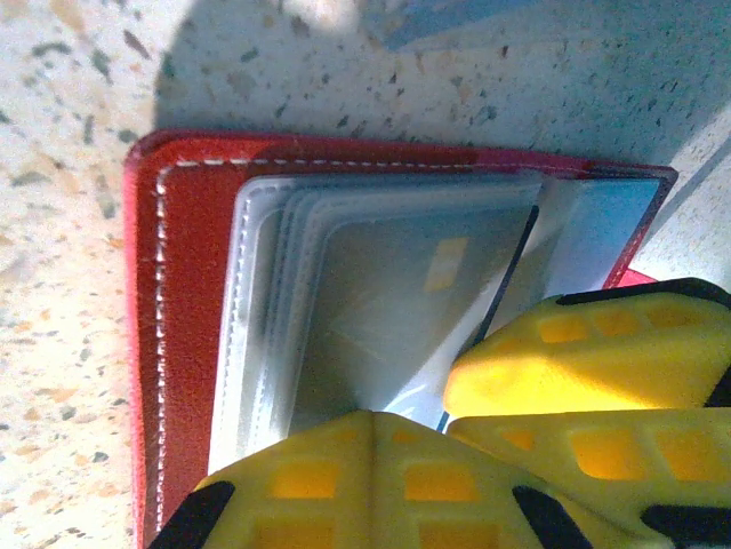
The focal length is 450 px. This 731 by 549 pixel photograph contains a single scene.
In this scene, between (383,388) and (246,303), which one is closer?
(246,303)

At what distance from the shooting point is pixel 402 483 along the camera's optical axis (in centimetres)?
6.5

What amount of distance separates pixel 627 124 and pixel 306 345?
0.107m

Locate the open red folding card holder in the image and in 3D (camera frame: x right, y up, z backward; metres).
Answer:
(184, 297), at (-0.025, -0.003, -0.061)

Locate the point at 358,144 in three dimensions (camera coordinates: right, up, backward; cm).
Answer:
(-0.1, 1.9, -6.7)

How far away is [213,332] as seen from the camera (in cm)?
6.7

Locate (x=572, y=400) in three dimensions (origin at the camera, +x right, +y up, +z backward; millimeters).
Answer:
(49, -30, -103)

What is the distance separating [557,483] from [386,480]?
0.091ft

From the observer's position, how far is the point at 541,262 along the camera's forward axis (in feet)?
0.382

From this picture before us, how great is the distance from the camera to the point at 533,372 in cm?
10.2

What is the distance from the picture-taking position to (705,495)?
2.48 inches

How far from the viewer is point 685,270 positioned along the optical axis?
0.267 m

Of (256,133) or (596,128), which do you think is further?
(596,128)

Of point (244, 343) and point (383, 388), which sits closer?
point (244, 343)

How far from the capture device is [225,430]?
3.00 inches

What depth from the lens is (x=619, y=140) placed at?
0.399 feet

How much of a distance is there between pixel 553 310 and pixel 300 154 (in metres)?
0.080
